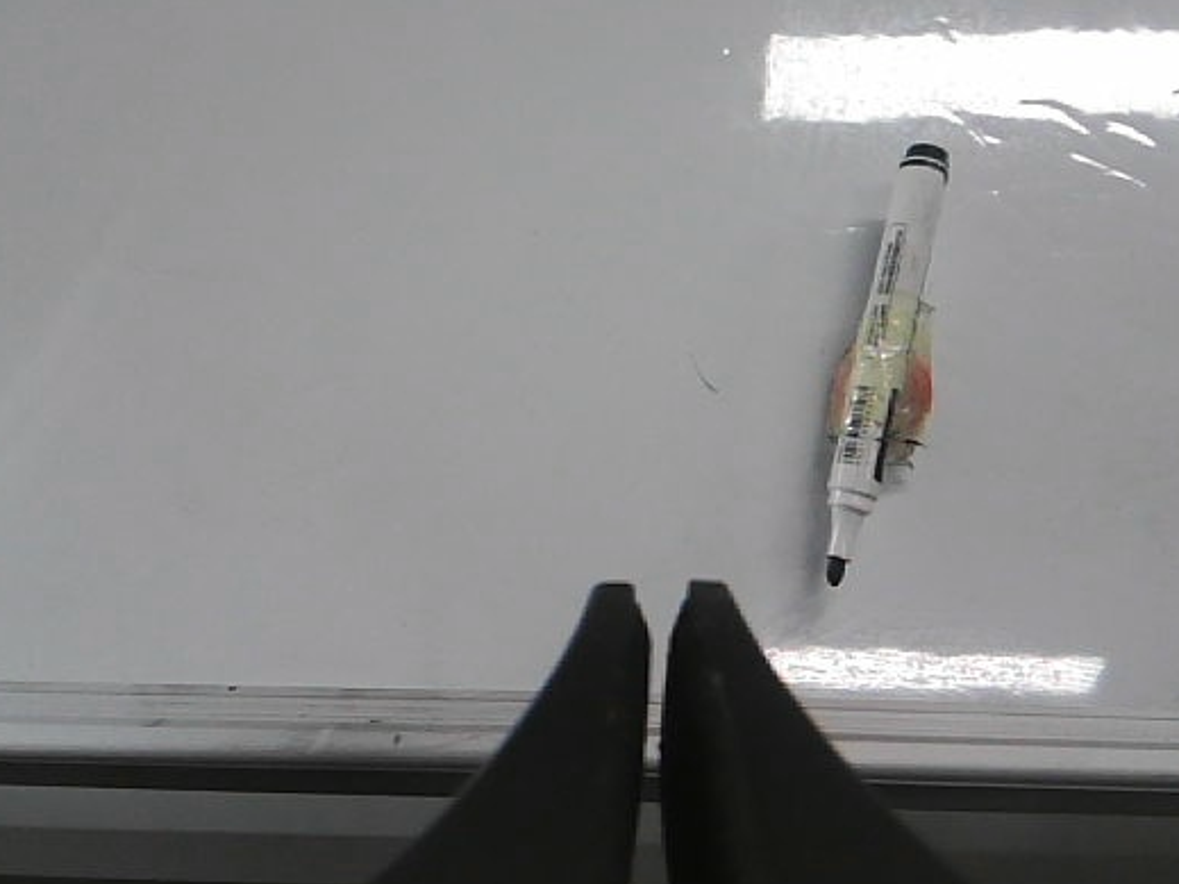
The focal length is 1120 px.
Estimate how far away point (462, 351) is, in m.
0.35
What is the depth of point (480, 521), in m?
0.33
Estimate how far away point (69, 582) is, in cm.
32.0
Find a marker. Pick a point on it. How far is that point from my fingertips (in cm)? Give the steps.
Where the fingertips would meet: pixel (658, 664), depth ≈ 11.6 cm
Marker: pixel (896, 310), depth ≈ 33.2 cm
Forward = object depth - fingertip depth = 33.2 - 11.6 = 21.6 cm
Right of the fingertips ≈ 7.0 cm
Down from the fingertips ≈ -4.4 cm
Straight-line distance = √(forward² + right² + down²) = √(21.6² + 7.0² + (-4.4)²) = 23.1 cm
